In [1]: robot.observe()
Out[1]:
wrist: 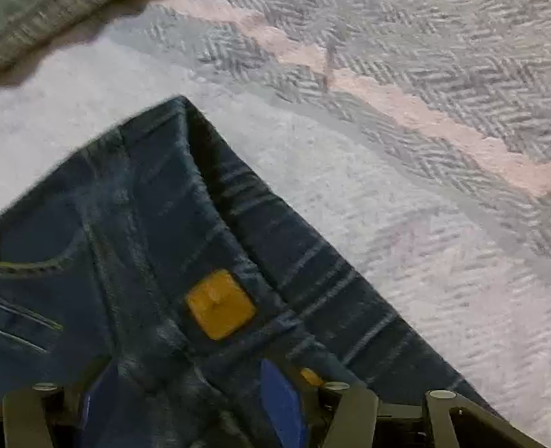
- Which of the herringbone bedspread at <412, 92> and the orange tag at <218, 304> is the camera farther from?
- The herringbone bedspread.
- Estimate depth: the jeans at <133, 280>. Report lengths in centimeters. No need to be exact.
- 24 cm.
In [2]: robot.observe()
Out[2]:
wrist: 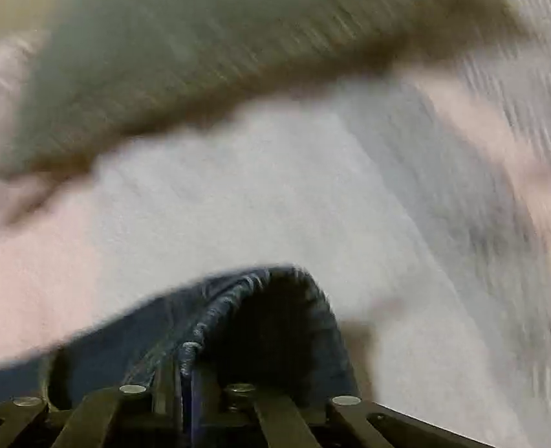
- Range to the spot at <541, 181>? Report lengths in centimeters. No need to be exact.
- 18 cm.
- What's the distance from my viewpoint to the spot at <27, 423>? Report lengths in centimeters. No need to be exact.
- 7 cm.
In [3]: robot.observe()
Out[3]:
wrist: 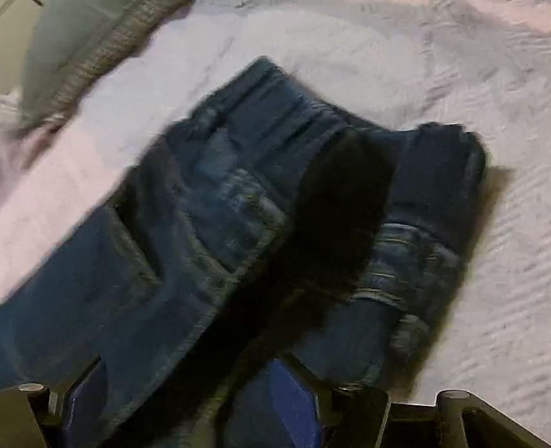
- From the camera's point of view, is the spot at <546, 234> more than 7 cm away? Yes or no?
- Yes.
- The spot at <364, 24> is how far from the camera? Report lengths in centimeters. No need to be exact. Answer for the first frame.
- 31 cm.
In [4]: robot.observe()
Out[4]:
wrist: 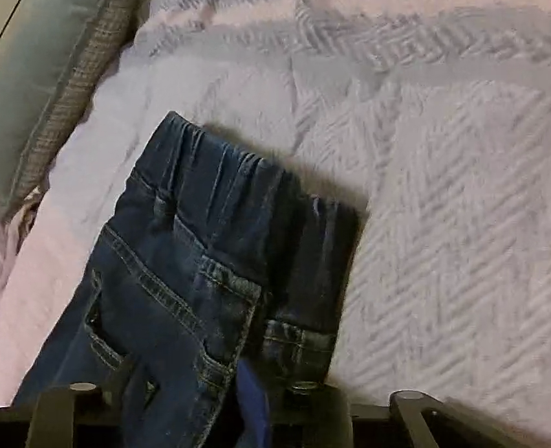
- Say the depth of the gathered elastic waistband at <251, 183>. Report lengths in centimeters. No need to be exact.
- 19 cm.
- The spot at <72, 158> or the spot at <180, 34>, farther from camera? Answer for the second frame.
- The spot at <72, 158>.
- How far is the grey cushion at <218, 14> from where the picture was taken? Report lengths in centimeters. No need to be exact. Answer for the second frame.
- 27 cm.
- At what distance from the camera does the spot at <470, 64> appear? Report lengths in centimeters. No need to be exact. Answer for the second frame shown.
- 23 cm.
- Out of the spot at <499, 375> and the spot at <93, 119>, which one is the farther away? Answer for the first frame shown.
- The spot at <93, 119>.
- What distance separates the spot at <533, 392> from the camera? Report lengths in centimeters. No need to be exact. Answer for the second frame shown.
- 13 cm.
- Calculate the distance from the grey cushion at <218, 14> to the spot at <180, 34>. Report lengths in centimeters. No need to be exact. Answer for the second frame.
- 3 cm.
